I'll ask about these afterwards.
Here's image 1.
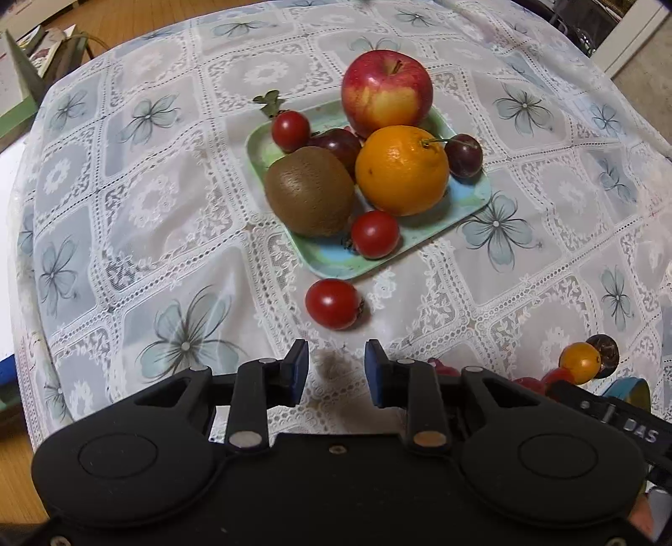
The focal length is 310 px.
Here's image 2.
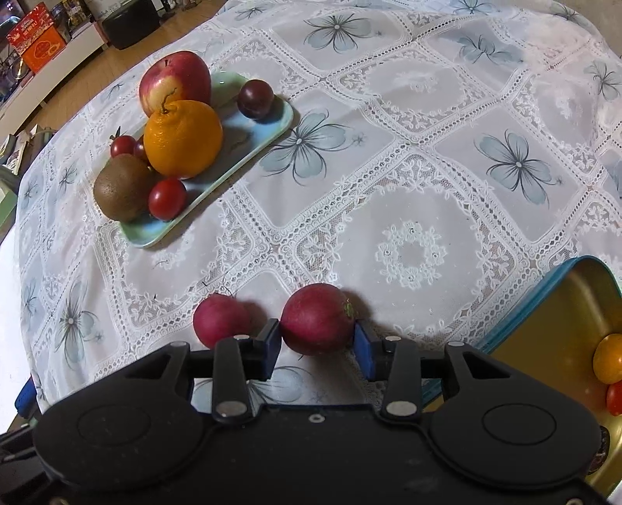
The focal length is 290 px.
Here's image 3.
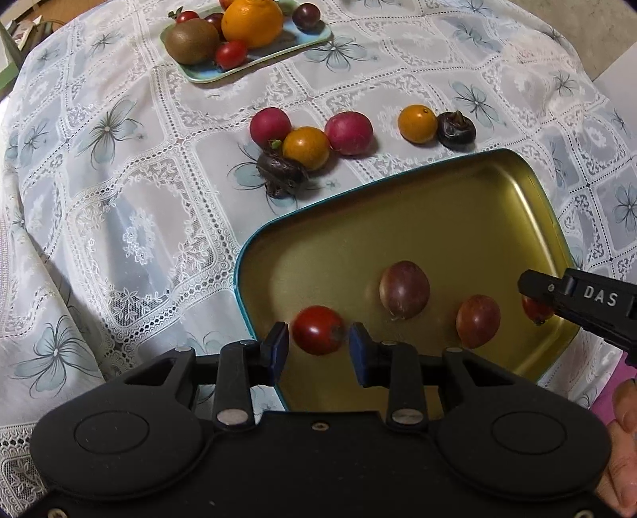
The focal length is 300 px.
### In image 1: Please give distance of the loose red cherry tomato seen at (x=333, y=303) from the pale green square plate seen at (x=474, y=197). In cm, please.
16.5cm

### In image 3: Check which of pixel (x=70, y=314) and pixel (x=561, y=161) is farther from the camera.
pixel (x=561, y=161)

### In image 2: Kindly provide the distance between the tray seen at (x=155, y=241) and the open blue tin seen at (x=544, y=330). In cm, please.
29.5cm

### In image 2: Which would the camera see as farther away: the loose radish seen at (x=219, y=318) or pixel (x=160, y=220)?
pixel (x=160, y=220)

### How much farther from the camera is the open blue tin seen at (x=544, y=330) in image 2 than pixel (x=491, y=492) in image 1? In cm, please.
10.5cm

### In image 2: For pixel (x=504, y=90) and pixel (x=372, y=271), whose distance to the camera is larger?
pixel (x=504, y=90)

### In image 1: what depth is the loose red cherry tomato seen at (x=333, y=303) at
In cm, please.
19.1cm

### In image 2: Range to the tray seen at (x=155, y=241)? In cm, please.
20.6cm

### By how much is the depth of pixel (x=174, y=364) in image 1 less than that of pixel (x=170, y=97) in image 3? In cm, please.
6.5cm

